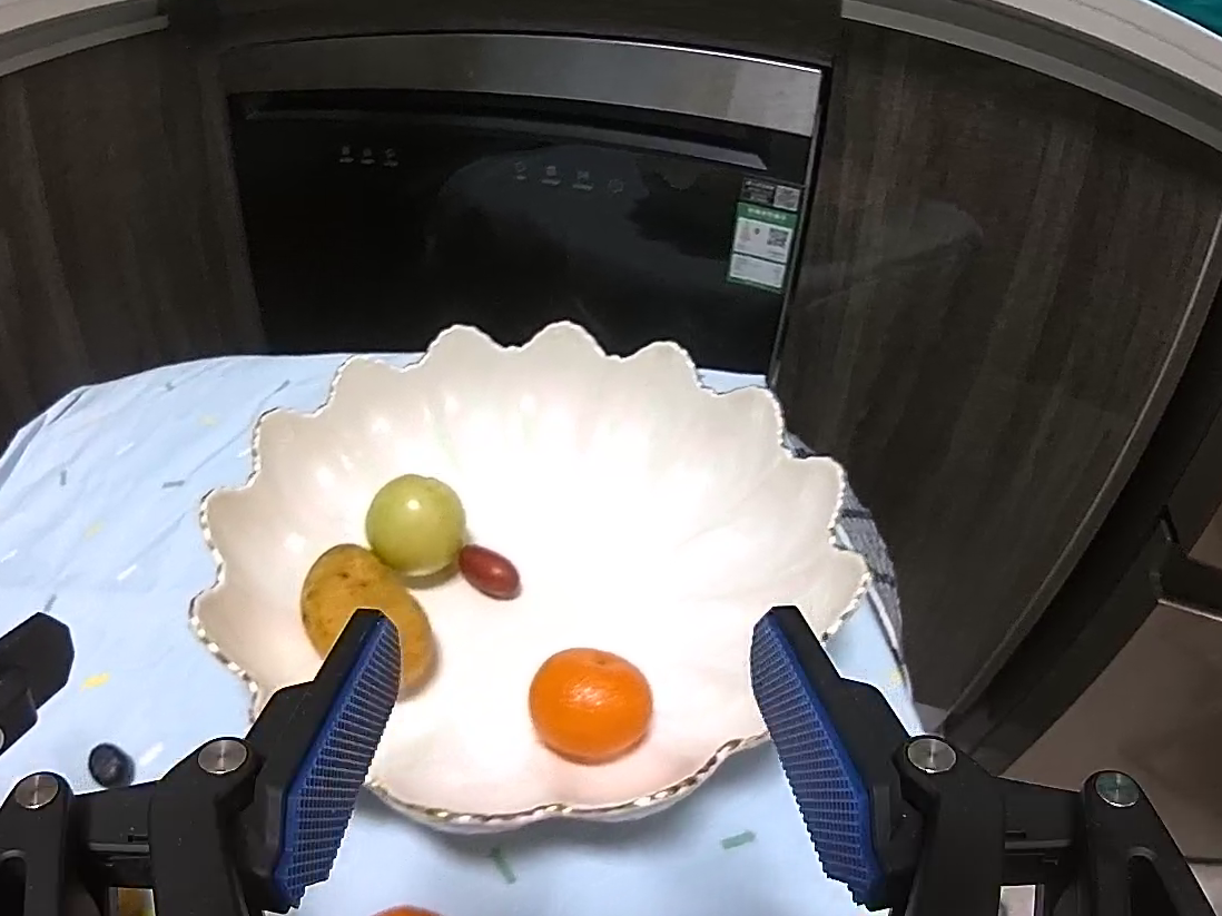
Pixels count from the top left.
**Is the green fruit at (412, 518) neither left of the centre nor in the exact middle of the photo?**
no

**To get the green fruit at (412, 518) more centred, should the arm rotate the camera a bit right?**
no

